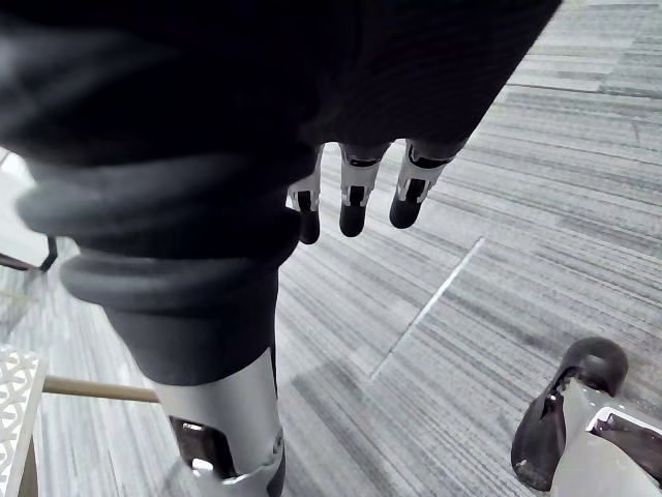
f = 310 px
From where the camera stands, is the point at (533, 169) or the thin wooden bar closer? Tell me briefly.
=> It looks like the thin wooden bar is nearer.
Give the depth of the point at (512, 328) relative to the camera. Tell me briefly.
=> It's roughly 0.470 metres from the lens.
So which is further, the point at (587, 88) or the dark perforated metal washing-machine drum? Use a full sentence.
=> I'd need a view that shows the dark perforated metal washing-machine drum, and this one doesn't.
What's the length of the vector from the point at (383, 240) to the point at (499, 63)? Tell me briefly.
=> 0.602 metres or so.
